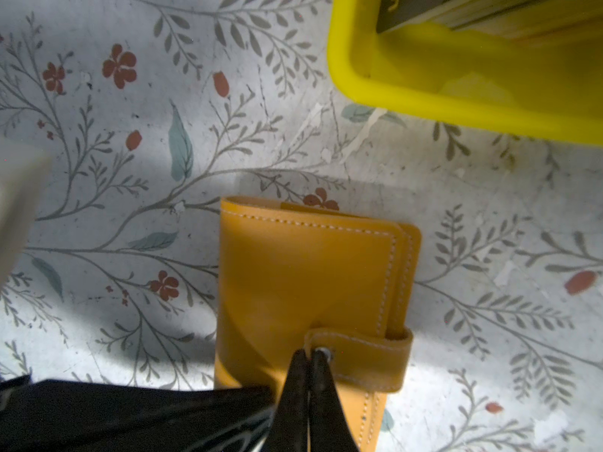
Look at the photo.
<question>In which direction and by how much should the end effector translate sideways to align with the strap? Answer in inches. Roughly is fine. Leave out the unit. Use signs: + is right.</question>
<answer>+1</answer>
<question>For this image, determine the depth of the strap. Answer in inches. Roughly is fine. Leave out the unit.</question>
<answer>4</answer>
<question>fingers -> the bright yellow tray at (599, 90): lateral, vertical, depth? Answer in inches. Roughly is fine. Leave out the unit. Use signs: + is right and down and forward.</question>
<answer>(+4, -3, +1)</answer>
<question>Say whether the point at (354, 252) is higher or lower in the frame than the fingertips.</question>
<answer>higher</answer>
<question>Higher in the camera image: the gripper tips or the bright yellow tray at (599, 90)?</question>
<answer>the bright yellow tray at (599, 90)</answer>
